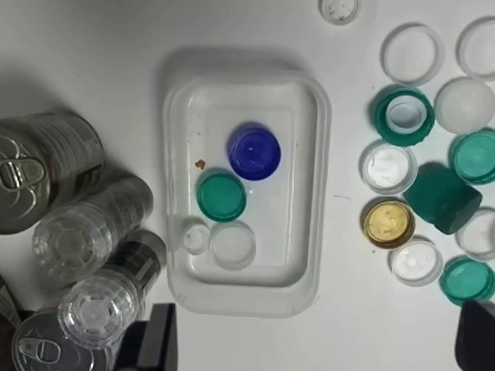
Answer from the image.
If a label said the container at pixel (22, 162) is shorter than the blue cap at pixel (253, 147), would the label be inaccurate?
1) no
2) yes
2
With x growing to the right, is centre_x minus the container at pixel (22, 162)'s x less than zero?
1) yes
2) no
2
